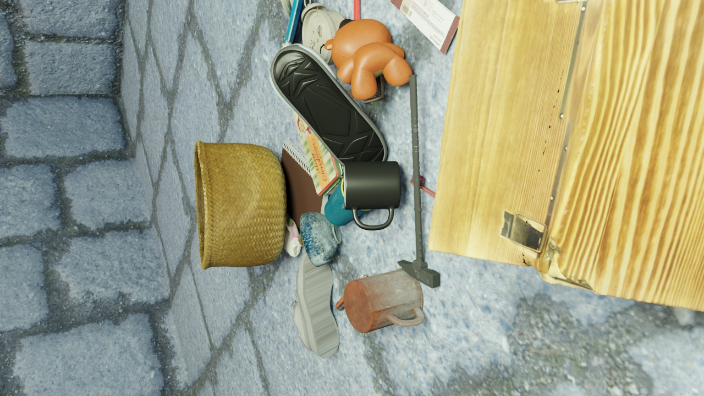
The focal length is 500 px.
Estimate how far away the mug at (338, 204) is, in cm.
93.0
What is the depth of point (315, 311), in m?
1.05
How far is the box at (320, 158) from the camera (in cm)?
99.9
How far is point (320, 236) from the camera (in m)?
1.00
